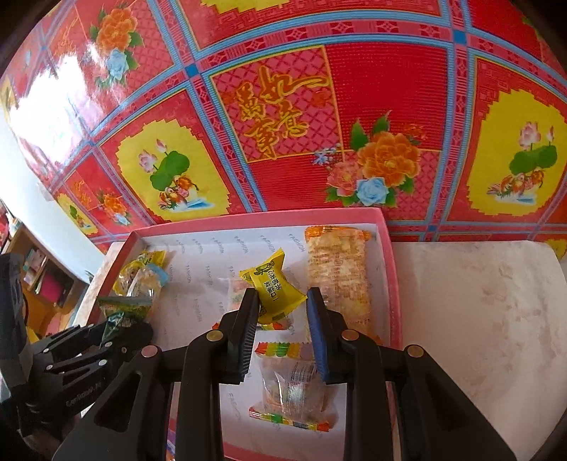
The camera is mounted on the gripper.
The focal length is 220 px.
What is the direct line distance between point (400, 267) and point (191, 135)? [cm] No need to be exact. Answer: Around 18 cm.
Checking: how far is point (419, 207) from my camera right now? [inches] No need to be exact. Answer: Around 5 in.
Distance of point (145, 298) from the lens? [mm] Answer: Around 168 mm.
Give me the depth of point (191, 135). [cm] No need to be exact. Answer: Around 13 cm.
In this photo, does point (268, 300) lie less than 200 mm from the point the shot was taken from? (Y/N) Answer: Y.
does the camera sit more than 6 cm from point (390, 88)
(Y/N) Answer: Y.
